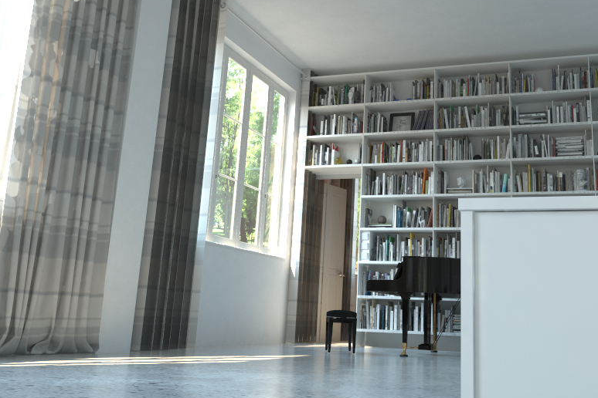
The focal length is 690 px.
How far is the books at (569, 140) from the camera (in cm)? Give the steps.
Edge pixels: (556, 140), (583, 139)
Real size ≈ 29.9 cm
Size in pixels = √((583 - 556)² + (140 - 139)²) = 27 px
Distance = focal length × real size / size in pixels = 690 × 29.9 / 27 = 764.1 cm
